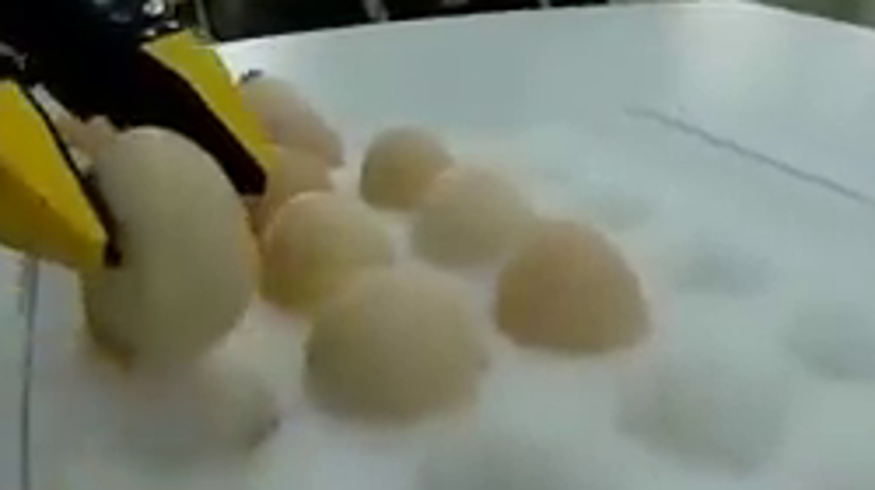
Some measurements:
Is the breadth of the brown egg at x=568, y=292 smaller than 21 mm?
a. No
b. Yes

a. No

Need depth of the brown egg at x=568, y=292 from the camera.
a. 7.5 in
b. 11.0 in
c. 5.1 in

a. 7.5 in

